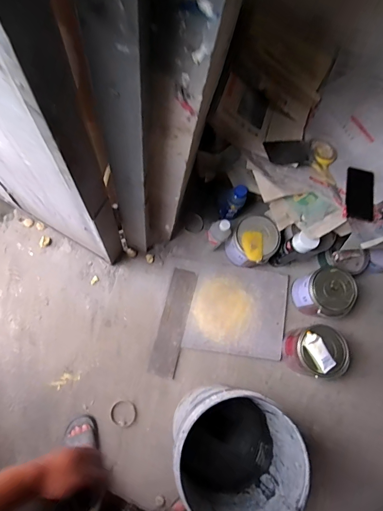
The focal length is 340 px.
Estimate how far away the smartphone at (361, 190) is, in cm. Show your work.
Edges: (359, 169), (359, 220)
Physical size parallel to the image plane ~ 14.3 cm
Size in the image = 220 - 169 = 51 px
Depth = focal length * physical size / size in the image = 340 * 14.3 / 51 = 95.3 cm
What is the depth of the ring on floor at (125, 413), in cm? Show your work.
Edges: (123, 399), (123, 428)
Physical size parallel to the image plane ~ 9.3 cm
Size in the image = 428 - 399 = 29 px
Depth = focal length * physical size / size in the image = 340 * 9.3 / 29 = 109.0 cm
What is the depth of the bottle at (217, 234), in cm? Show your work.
Edges: (218, 220), (218, 247)
Physical size parallel to the image plane ~ 9.3 cm
Size in the image = 247 - 220 = 27 px
Depth = focal length * physical size / size in the image = 340 * 9.3 / 27 = 117.1 cm
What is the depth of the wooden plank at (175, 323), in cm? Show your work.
Edges: (185, 269), (160, 376)
Physical size parallel to the image plane ~ 38.4 cm
Size in the image = sqrt((185 - 160)**2 + (376 - 269)**2) = 110 px
Depth = focal length * physical size / size in the image = 340 * 38.4 / 110 = 118.7 cm
